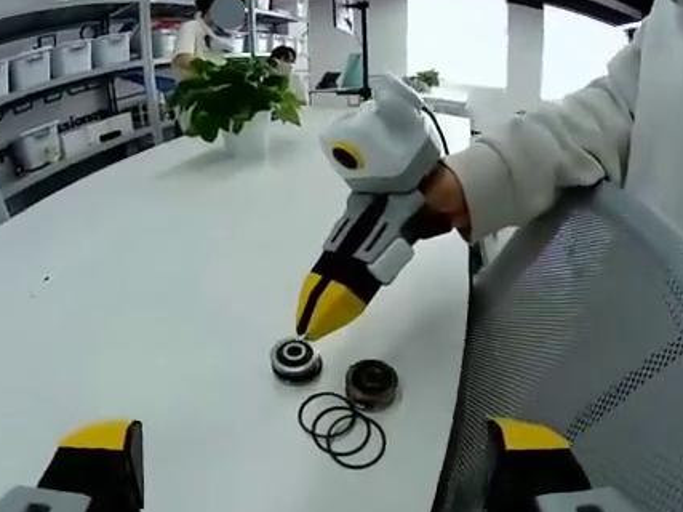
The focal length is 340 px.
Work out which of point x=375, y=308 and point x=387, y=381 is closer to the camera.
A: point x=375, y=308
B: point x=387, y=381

B

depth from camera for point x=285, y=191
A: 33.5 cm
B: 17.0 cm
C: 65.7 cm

C

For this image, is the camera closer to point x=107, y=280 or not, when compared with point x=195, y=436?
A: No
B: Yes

A

